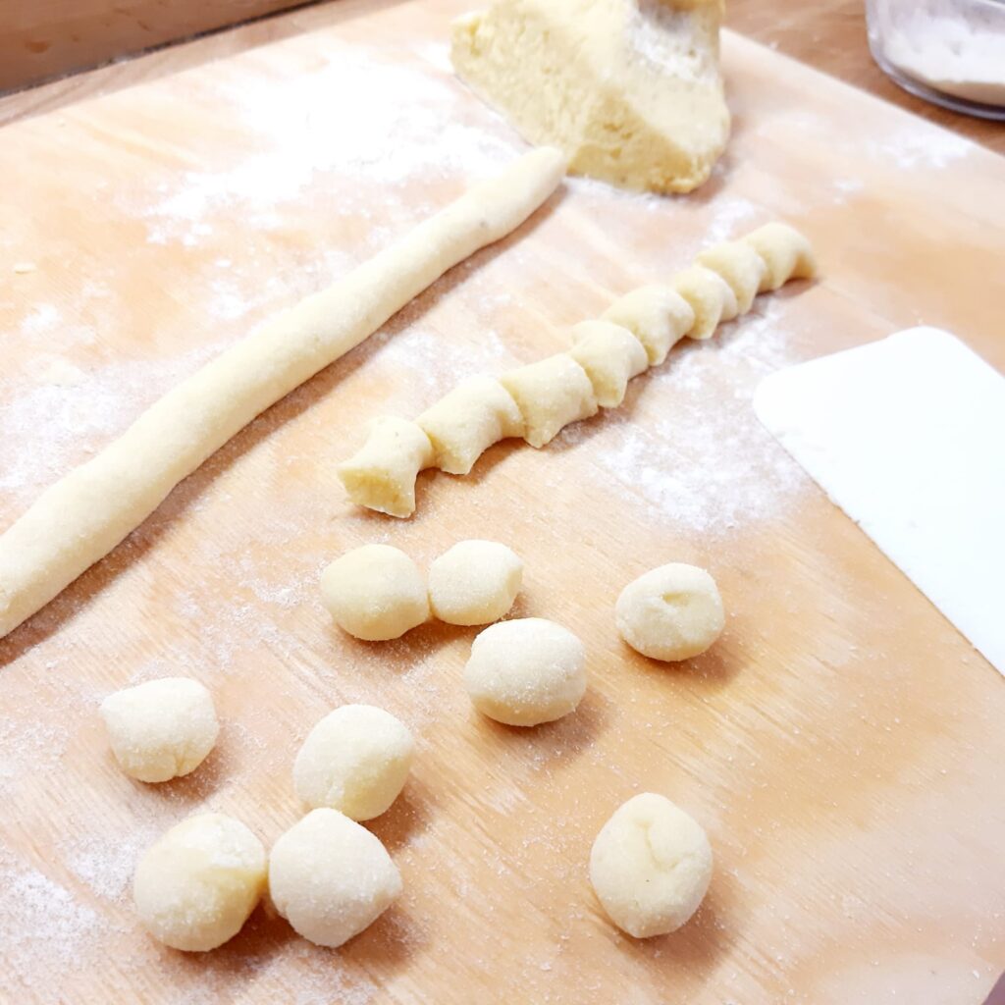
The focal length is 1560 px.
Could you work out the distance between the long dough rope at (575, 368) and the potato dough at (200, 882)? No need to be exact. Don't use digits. seventeen centimetres
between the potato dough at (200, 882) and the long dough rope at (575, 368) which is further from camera the long dough rope
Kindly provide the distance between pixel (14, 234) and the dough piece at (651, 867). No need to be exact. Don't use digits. twenty-seven centimetres
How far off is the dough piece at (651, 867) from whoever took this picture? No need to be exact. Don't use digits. thirty centimetres
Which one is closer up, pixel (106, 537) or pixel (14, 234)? pixel (106, 537)
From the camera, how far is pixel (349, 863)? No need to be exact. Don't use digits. twenty-nine centimetres
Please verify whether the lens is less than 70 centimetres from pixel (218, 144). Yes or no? yes
